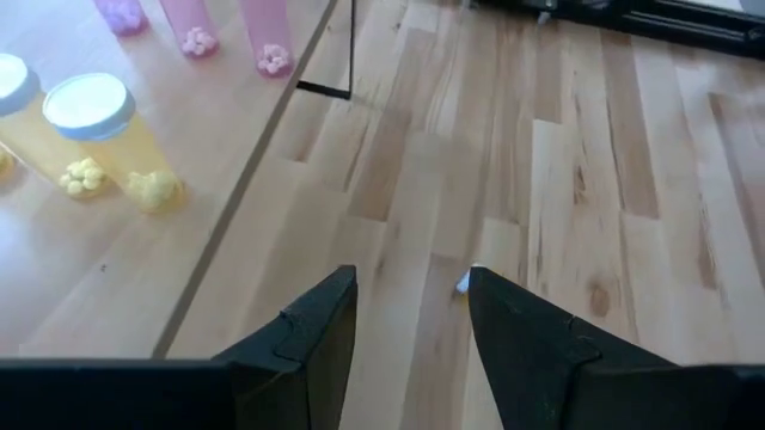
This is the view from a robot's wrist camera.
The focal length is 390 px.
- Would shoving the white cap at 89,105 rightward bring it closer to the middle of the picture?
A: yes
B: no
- A
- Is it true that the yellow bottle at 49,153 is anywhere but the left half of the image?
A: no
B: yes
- A
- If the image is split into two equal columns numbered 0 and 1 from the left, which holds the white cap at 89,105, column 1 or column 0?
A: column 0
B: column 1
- A
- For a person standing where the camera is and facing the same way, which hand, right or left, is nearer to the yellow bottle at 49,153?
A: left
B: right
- A
